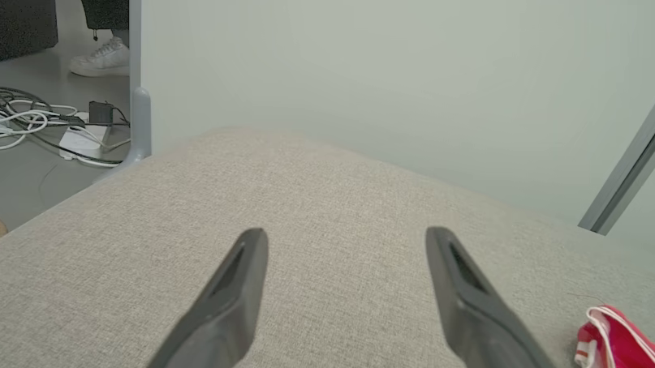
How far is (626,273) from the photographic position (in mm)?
377

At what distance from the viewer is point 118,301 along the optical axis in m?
0.245

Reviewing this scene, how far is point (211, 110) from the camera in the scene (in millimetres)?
886

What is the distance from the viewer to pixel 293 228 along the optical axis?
334mm

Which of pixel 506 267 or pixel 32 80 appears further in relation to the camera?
pixel 32 80

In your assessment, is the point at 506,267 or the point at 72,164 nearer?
the point at 506,267

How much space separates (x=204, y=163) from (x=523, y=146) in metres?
0.581

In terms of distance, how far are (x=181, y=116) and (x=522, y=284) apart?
809mm

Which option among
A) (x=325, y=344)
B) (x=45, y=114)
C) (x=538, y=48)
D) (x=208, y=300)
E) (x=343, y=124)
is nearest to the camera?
(x=208, y=300)

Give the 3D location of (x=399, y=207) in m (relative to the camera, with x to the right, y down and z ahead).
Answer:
(0.074, 0.023, 0.402)

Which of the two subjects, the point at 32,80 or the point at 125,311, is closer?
the point at 125,311

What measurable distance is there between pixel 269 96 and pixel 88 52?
156.1 cm

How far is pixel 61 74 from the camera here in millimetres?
1687

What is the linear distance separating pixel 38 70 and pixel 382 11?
1581mm

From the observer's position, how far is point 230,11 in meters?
0.789

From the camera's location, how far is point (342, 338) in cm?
24.1

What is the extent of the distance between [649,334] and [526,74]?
50.9 cm

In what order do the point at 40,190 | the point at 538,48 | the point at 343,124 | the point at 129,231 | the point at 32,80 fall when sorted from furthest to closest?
the point at 32,80
the point at 40,190
the point at 343,124
the point at 538,48
the point at 129,231

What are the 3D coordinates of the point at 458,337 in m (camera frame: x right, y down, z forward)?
(0.026, 0.031, 0.076)

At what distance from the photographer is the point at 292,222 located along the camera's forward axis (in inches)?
13.41

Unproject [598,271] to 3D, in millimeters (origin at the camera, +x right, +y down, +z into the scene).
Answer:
(267, 85, 366)

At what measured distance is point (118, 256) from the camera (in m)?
0.279

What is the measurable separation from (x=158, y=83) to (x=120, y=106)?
0.753 meters
